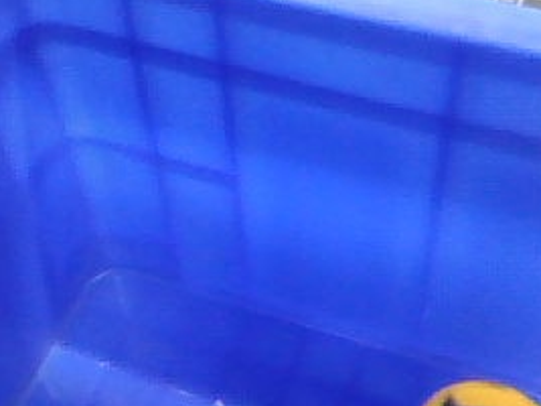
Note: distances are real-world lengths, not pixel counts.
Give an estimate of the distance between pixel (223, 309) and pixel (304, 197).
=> Around 3.2 inches.
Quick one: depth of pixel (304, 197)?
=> Around 12.0 inches.
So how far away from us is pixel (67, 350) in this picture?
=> Around 14.3 inches.
